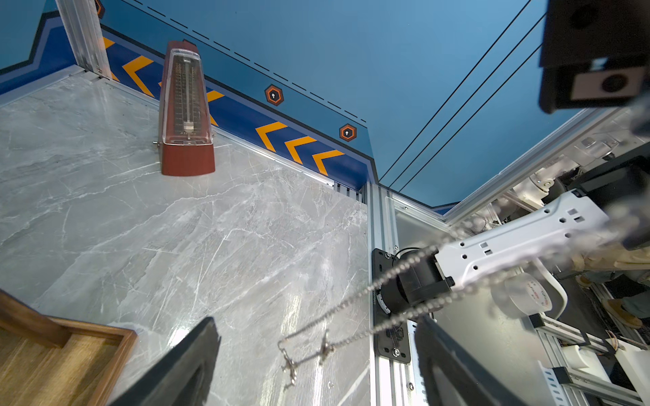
Q: The spot at pixel x=298, y=192 is further than the spot at pixel x=165, y=148 by how much?
A. 25.1 centimetres
B. 14.5 centimetres
A: B
Q: How far from the camera would you say the dark red metronome at x=186, y=116 is?
A. 21.8 centimetres
B. 37.5 centimetres
A: B
Q: Length of the straight line joining the spot at pixel x=538, y=138 and the dark red metronome at x=186, y=116?
A. 72.8 centimetres
B. 42.0 centimetres
A: A
